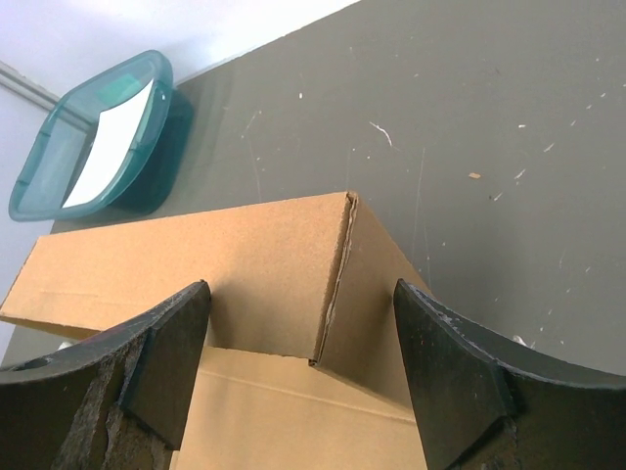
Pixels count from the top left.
1. What's the range from the camera to pixel <405, 440>?
0.260 meters
2. I'm trying to figure out if pixel <583, 209> or pixel <179, 109> is closer to the camera. Which?
Pixel <583, 209>
3. What is the depth value of pixel <23, 81>?
0.727 meters
